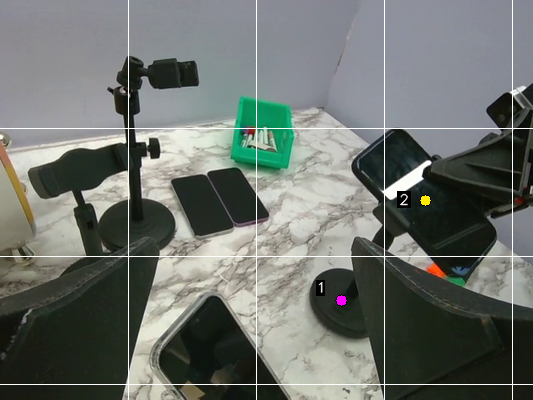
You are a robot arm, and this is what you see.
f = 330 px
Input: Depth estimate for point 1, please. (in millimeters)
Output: 463 mm
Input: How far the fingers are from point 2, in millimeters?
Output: 231 mm
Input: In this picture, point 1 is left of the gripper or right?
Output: right
